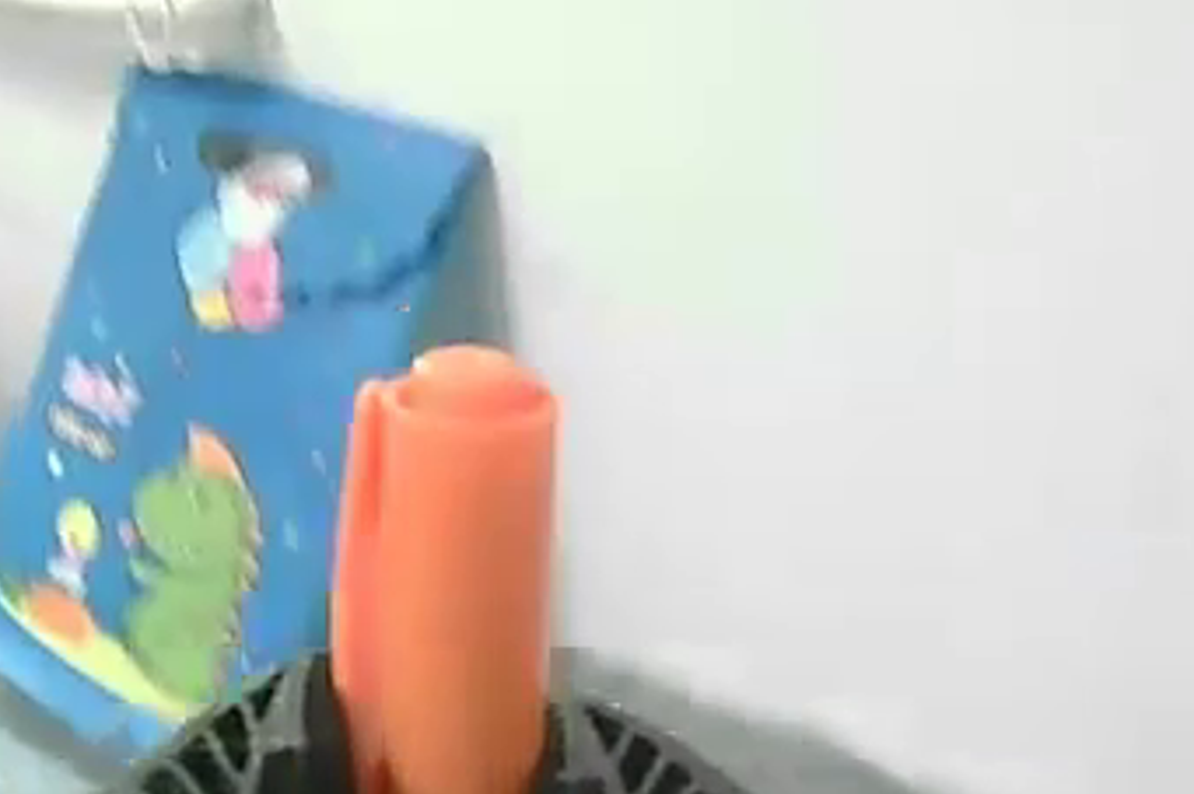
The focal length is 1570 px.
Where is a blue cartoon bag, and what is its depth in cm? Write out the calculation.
Position in the image: (278, 246)
Edges: (122, 750), (339, 107)
Size in pixels = √((339 - 122)² + (750 - 107)²) = 679 px
Physical size ≈ 26.5 cm
Depth = focal length · physical size / size in pixels = 1570 · 26.5 / 679 = 61.3 cm
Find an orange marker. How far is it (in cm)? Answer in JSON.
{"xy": [446, 484], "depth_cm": 11.4}
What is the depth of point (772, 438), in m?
0.559
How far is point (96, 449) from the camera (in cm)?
65.9
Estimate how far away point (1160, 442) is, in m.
0.471
